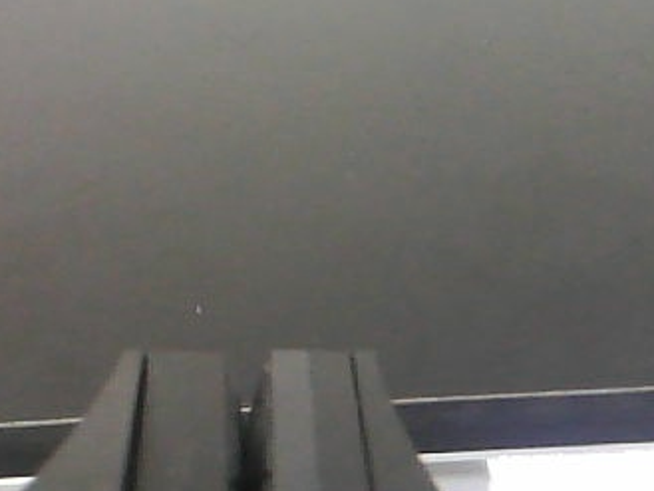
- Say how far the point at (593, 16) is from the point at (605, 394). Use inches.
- 8.9in
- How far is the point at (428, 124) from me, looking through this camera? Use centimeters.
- 39.1cm.
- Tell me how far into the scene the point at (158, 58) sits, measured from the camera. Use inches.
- The depth is 17.4in.
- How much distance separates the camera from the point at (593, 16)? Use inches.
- I'd estimate 18.0in.
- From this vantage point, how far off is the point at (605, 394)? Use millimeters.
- Its depth is about 291mm.
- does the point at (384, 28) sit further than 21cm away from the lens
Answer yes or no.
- Yes.
